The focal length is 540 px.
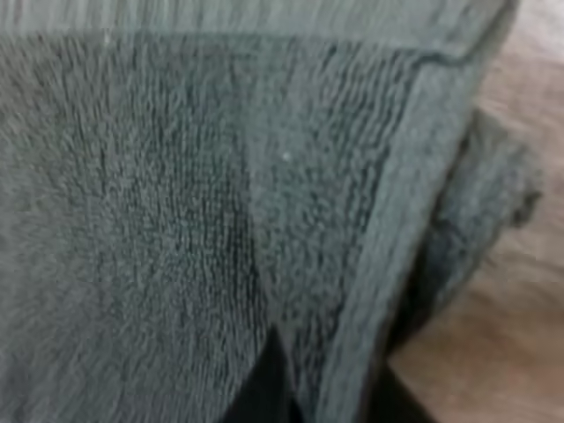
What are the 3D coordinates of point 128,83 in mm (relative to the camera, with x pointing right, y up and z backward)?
(-50, 43, -169)

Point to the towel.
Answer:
[176,220]

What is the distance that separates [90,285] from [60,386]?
1.60 inches

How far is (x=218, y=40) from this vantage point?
0.152 meters

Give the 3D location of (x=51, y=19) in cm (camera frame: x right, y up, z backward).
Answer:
(-7.6, 6.4, -17.3)

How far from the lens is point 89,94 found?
0.176m

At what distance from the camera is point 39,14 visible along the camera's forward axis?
0.570 ft

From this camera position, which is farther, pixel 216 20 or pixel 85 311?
pixel 85 311

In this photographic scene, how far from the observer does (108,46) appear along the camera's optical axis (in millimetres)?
169

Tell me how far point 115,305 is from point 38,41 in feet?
0.301

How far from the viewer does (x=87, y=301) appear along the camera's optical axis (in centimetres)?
19.4

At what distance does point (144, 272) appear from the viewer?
18.2cm

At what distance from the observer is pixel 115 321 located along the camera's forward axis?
0.191 metres

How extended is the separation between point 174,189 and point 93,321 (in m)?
0.063

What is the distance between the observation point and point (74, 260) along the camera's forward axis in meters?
0.193

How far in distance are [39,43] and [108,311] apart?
93 millimetres
